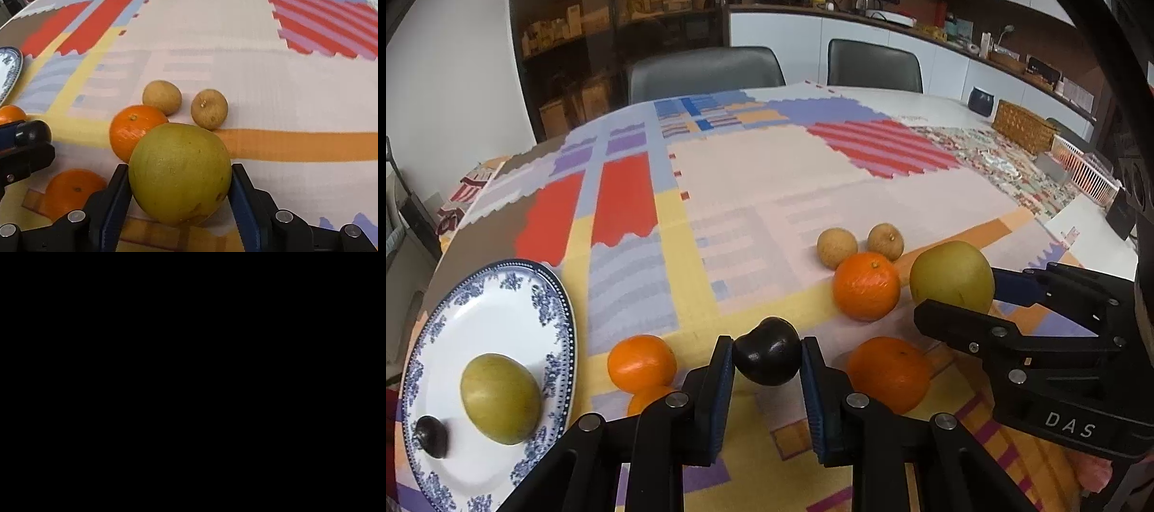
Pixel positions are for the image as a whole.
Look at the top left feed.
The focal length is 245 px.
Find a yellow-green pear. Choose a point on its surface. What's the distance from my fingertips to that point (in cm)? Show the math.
Where the fingertips would meet: at (182, 172), depth ~ 12.9 cm
Yellow-green pear: at (180, 173), depth ~ 9.5 cm
Ahead = object depth - fingertip depth = 9.5 - 12.9 = -3.4 cm
Right of the fingertips ~ -0.1 cm
Down from the fingertips ~ -0.9 cm
Total distance = sqrt(ahead**2 + right**2 + down**2) = sqrt((-3.4)**2 + (-0.1)**2 + (-0.9)**2) = 3.5 cm
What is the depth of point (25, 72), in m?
0.264
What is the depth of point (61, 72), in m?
0.247
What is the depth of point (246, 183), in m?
0.097
